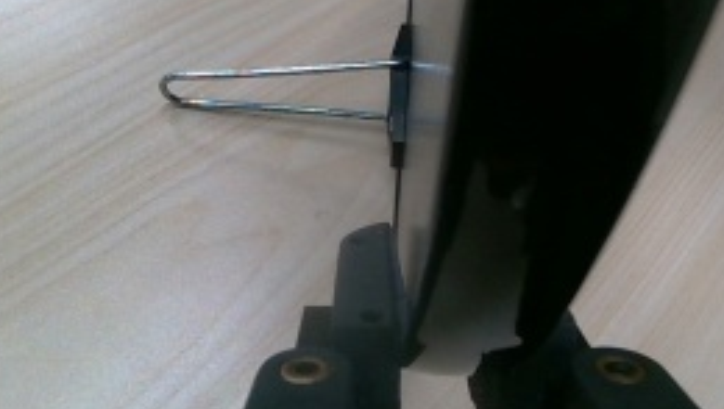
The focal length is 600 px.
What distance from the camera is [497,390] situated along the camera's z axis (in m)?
0.08

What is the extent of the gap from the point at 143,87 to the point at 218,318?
0.260 ft

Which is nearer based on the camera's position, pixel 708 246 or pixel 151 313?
pixel 151 313

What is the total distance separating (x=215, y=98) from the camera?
0.19 m

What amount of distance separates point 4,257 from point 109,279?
0.089 feet

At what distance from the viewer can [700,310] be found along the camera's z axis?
19.0 cm

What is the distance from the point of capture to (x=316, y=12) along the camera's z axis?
0.720ft

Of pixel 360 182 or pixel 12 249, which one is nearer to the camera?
pixel 12 249

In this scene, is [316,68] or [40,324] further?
[316,68]

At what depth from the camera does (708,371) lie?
0.18 m

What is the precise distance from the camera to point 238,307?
6.36 inches

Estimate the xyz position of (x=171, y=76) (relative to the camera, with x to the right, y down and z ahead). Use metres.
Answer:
(-0.060, -0.040, 0.192)

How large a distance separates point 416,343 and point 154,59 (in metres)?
0.16

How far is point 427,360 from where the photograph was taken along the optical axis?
73 millimetres

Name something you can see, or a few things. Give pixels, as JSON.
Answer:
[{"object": "wire stand", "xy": [268, 93]}]

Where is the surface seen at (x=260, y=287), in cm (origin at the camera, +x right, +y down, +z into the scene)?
(-2.8, 2.3, 16.5)

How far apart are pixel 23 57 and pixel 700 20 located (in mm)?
195

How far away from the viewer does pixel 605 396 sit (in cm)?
6.6
